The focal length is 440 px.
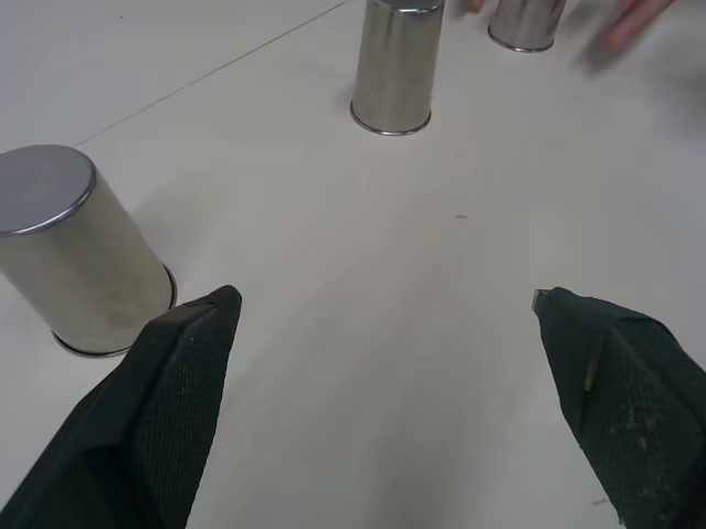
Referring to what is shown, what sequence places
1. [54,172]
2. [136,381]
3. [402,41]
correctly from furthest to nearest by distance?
[402,41], [54,172], [136,381]

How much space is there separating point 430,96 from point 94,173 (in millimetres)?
222

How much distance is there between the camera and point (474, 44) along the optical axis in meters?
0.363

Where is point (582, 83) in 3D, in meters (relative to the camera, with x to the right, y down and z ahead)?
(0.181, -0.143, 0.339)

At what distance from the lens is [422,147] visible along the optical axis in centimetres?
29.1

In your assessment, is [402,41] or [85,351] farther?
[402,41]

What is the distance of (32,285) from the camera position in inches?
6.50

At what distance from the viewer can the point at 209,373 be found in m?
0.080

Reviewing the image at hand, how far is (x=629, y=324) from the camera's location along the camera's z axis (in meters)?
0.070

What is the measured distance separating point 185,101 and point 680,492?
1.093ft

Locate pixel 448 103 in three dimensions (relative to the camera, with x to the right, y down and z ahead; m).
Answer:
(0.069, -0.118, 0.318)

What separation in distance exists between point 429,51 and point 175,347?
266 mm

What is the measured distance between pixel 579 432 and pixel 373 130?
0.253 meters

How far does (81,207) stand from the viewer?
0.520 ft

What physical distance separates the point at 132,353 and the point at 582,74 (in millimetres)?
392

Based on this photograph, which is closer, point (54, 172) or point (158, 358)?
point (158, 358)

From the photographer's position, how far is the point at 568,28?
383 mm

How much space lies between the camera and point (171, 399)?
0.210 feet

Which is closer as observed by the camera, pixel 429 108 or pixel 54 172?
pixel 54 172

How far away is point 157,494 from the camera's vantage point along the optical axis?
0.197 ft

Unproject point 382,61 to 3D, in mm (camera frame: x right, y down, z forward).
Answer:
(19, -131, 278)

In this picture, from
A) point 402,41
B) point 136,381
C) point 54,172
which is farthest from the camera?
point 402,41

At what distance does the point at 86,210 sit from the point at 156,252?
0.075 metres
